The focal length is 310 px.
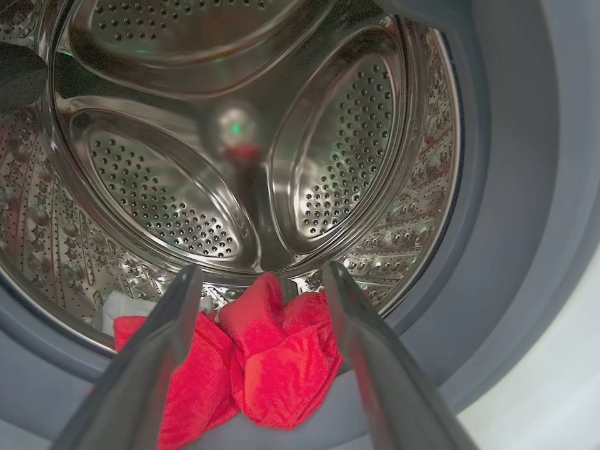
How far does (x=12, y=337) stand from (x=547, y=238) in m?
0.282

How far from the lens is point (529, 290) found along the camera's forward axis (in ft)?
0.376

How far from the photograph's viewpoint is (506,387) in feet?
0.498

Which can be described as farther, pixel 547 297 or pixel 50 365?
pixel 50 365

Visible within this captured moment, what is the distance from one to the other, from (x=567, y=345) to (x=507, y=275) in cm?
5.3

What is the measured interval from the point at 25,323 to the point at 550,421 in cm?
32.0

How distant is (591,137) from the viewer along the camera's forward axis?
88 millimetres

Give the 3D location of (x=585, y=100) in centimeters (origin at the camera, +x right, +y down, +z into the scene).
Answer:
(7.5, -3.3, 8.2)

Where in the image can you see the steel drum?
(154,205)

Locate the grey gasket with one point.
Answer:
(510, 187)

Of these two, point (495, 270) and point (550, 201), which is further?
point (495, 270)

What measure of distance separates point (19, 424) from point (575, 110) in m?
0.285

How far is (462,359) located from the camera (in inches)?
5.48

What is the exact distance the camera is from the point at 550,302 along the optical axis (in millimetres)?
119

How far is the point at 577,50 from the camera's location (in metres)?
0.075

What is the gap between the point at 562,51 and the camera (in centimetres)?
7.4

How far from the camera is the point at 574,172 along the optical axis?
9.3 cm

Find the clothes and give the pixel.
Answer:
(260,356)

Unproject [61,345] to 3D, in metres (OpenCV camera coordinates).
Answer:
(-0.168, 0.086, 0.199)
